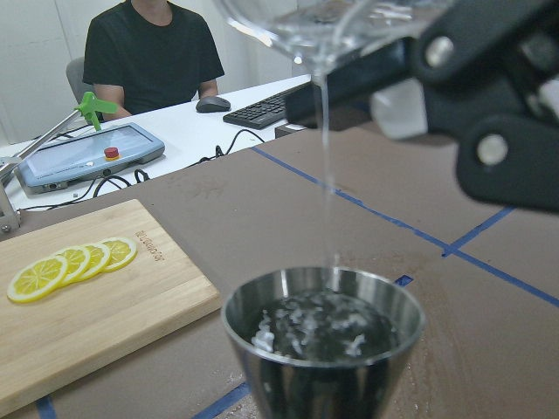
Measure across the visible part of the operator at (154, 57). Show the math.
Real span ≈ 49.4 cm
Edge pixels: (83, 63), (217, 52)
Apparent span = √((217 − 83)² + (63 − 52)²) = 134 px
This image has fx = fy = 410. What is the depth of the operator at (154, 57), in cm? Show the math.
Distance from the camera = focal length × real span / apparent span = 410 × 49.4 / 134 = 151.1 cm
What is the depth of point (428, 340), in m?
0.34
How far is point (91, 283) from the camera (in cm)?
39.7
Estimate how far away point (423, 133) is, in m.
0.09
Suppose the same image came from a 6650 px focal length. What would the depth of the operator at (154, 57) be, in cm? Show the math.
Distance from the camera = focal length × real span / apparent span = 6650 × 49.4 / 134 = 2451.6 cm
